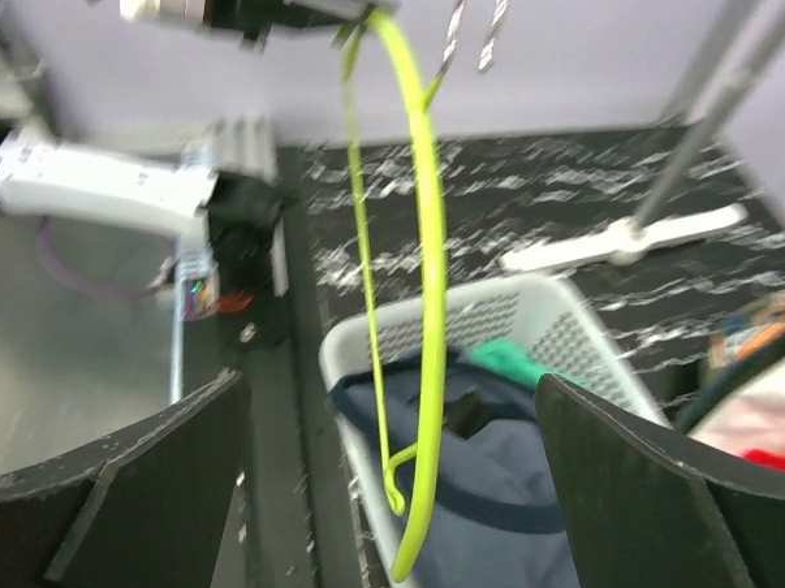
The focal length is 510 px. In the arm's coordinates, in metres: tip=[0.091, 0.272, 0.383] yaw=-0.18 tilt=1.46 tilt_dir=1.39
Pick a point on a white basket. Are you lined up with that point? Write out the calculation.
White basket: at (535, 311)
Where the gripper would land if lowered vertically: (366, 569)
Gap right in the picture: about 0.171 m
Gap up in the picture: about 0.239 m
Picture right, in the arm's axes = (cos(yaw), sin(yaw)) = (cos(-0.18), sin(-0.18)) = (0.984, -0.179)
Picture up, in the arm's axes = (-sin(yaw), cos(yaw)) = (0.179, 0.984)
Move = gap right * picture right + gap up * picture up = 0.171 * (0.984, -0.179) + 0.239 * (0.179, 0.984) = (0.211, 0.205) m
Goal = tip + move = (0.091, 0.272) + (0.211, 0.205) = (0.302, 0.477) m
Length of the move = sqrt(0.211^2 + 0.205^2) = 0.294 m
Lined up (within 0.02 m)? 0.294 >= 0.02, so no
